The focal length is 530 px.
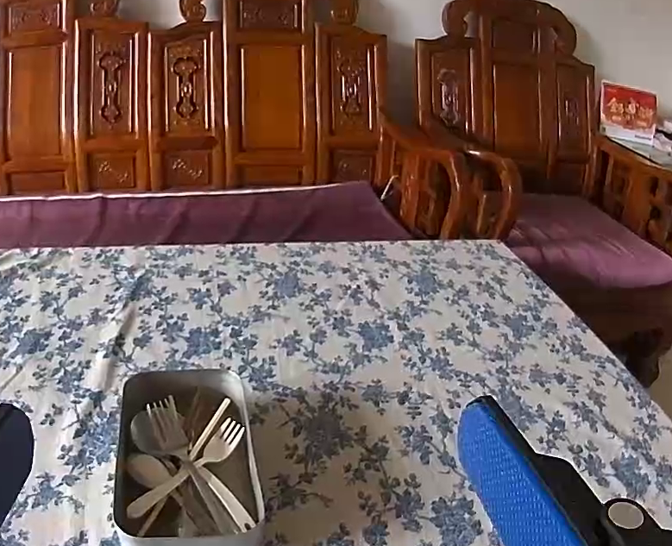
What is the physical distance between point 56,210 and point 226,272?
722 millimetres

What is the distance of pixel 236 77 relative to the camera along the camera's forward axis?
142.2 centimetres

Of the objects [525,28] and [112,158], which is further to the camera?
[525,28]

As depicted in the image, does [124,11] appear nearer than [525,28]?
Yes

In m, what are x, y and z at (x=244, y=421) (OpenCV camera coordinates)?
(-0.090, 0.152, 0.520)

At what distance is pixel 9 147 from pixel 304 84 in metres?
0.897

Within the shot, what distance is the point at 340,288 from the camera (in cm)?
81.5

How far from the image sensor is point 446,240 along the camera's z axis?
1012 mm

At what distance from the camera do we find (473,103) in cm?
159.0

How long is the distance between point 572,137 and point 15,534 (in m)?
1.858

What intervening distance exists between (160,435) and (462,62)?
1.470 m

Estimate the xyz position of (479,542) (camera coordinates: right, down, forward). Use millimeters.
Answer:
(140, 245, 431)

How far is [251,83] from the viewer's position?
56.51 inches

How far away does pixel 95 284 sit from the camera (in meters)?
0.752

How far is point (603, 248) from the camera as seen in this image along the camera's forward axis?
1.278 metres

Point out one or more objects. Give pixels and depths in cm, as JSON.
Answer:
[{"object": "blue-flowered tablecloth", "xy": [335, 360], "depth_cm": 65.5}, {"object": "carved wooden sofa", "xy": [162, 119], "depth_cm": 140.5}, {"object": "grey metal tin", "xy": [188, 539], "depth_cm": 35.2}]

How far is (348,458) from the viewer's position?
515 millimetres

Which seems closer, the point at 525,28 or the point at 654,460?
the point at 654,460
